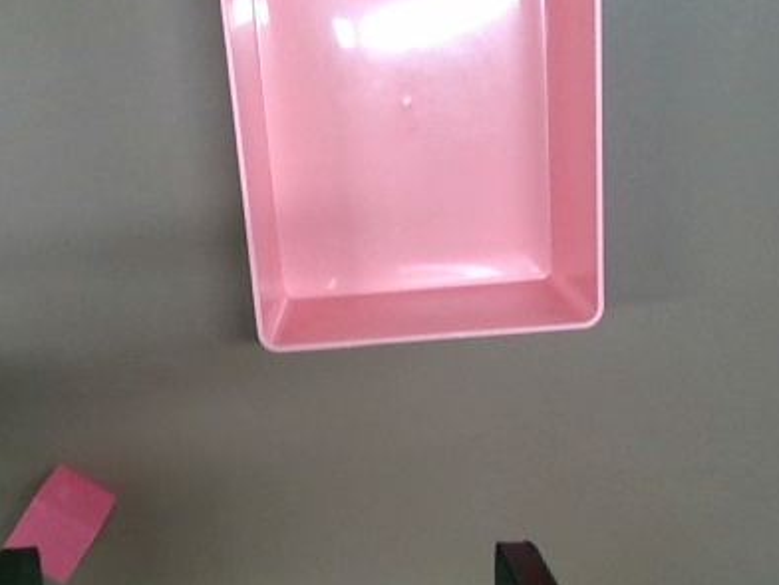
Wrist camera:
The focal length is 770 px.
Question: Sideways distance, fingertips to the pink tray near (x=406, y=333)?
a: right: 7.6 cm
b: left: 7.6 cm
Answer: a

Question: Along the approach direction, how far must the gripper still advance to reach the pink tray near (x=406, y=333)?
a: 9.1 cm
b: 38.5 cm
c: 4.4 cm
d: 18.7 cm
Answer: b

